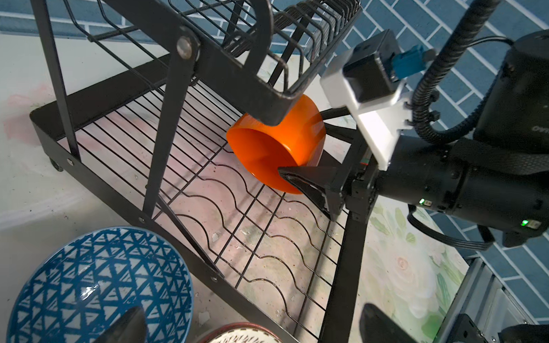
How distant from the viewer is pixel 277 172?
0.281m

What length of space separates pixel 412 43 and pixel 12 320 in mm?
793

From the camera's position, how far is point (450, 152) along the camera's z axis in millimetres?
183

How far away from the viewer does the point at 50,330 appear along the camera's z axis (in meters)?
0.151

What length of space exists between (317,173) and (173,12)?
0.503 feet

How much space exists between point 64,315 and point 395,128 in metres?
0.289

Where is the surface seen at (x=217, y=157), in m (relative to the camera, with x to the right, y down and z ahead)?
(-0.097, -0.020, 0.377)

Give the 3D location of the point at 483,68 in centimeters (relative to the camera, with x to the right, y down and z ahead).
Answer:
(42.7, -19.6, 53.9)

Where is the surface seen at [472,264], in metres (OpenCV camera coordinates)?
(0.464, 0.208, 0.592)

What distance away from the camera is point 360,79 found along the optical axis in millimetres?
151

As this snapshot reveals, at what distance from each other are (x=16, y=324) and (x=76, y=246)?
53 millimetres

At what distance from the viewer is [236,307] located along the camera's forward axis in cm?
24.9

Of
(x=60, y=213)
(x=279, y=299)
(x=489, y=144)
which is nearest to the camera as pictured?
(x=489, y=144)

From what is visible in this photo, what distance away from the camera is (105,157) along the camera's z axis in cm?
29.1

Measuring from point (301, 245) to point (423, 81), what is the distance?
0.912 feet

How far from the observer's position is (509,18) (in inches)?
19.79

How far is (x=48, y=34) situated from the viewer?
140 millimetres

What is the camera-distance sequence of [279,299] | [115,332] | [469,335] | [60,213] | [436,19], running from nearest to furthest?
1. [115,332]
2. [60,213]
3. [279,299]
4. [469,335]
5. [436,19]

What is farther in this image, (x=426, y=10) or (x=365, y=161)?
(x=426, y=10)

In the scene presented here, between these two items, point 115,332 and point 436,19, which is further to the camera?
point 436,19

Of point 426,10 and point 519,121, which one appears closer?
point 519,121

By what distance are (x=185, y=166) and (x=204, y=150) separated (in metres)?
0.048

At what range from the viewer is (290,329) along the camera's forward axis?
0.294m
